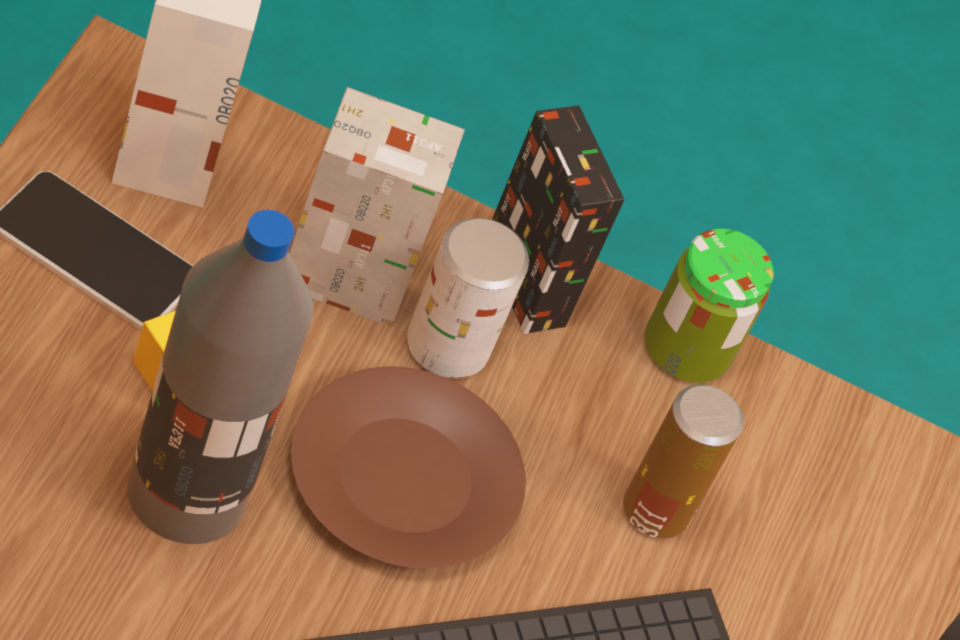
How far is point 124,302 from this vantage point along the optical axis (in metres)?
2.189

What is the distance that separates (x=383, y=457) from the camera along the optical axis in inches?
85.42

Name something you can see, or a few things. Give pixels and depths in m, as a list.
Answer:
- phone (93, 249): 2.211 m
- can (682, 461): 2.112 m

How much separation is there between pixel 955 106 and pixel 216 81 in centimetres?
173.1

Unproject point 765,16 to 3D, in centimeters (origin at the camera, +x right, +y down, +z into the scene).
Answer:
(36.0, -38.3, 370.6)

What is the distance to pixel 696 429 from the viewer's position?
2092mm

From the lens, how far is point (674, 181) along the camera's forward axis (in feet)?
11.478

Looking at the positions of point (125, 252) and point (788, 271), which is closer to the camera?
point (125, 252)

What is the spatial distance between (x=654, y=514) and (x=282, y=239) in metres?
0.437

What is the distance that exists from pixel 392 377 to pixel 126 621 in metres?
0.295

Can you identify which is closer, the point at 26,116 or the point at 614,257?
the point at 26,116

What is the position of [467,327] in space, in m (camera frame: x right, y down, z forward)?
(-0.009, 0.006, 2.178)

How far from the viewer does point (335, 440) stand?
2164mm

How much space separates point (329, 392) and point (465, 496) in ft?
0.417

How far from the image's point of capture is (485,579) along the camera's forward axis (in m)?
2.133

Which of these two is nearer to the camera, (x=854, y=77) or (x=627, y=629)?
(x=627, y=629)

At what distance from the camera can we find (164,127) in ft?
7.235

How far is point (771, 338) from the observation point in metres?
3.391
